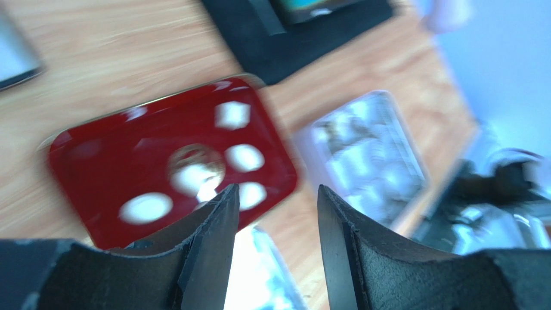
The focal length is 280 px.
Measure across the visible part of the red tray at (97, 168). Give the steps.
Real size ≈ 23.3 cm
Edge pixels: (70, 203), (281, 139)
Size in pixels = √((281 - 70)² + (203 - 139)²) = 220 px
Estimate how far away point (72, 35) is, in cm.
27.3
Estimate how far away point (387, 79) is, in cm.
56.3
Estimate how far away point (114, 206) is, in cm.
25.9
